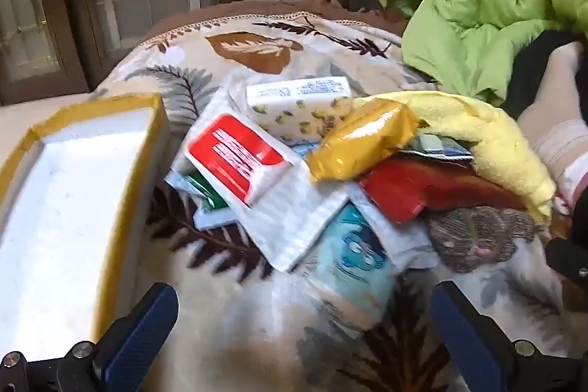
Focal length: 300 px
To drag a cursor across this photo from the red-and-white tissue pack seen at (237, 158) to the mustard pouch, which way would you move the mouse, right or left? right
A bar sliding in from the right side of the image would reach which one last, the red-and-white tissue pack seen at (237, 158) or the blue pack seen at (354, 258)? the red-and-white tissue pack
